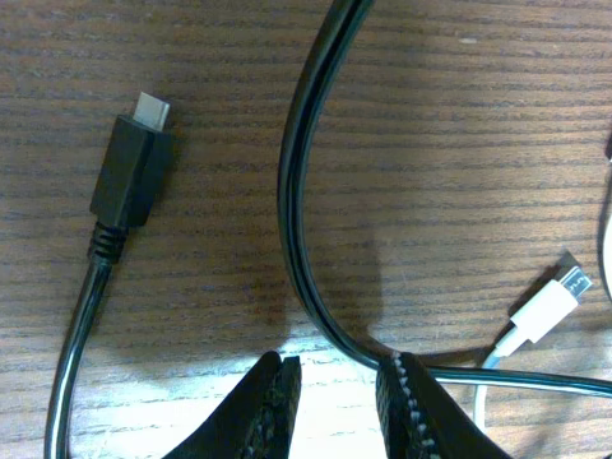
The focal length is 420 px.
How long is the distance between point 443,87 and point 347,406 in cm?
8.7

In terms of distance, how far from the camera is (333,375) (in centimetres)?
11.0

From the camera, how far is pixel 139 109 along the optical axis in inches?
3.48

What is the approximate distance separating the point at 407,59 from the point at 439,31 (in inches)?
0.40

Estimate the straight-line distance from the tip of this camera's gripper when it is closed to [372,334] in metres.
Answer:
0.019

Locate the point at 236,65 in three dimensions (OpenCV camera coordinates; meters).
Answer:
(-0.015, -0.036, 0.091)

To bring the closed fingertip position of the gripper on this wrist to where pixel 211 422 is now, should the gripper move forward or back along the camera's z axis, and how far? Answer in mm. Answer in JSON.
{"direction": "back", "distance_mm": 31}

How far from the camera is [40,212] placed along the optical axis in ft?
0.305

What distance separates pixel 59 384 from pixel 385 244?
8.3 cm

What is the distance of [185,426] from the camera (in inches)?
4.23

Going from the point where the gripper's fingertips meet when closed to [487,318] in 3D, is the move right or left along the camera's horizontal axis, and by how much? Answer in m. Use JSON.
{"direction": "right", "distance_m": 0.044}

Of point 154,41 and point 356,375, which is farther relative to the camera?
point 356,375

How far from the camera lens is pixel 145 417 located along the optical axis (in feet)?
0.347

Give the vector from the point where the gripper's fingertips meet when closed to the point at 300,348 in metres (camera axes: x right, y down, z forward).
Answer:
(-0.008, -0.003, 0.012)

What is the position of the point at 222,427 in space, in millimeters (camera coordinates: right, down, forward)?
(-12, 29, 62)

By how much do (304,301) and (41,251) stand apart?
5.9 cm

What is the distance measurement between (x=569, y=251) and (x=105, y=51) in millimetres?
125

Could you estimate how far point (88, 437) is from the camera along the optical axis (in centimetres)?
10.5

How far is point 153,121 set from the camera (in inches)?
3.43

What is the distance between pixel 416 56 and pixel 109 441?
12.0cm

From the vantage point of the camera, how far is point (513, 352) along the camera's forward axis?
0.116 meters

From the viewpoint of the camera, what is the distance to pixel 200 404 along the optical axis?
107 mm

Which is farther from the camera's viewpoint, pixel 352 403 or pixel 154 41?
pixel 352 403

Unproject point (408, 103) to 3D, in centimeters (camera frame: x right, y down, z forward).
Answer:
(2.5, -3.0, 9.7)
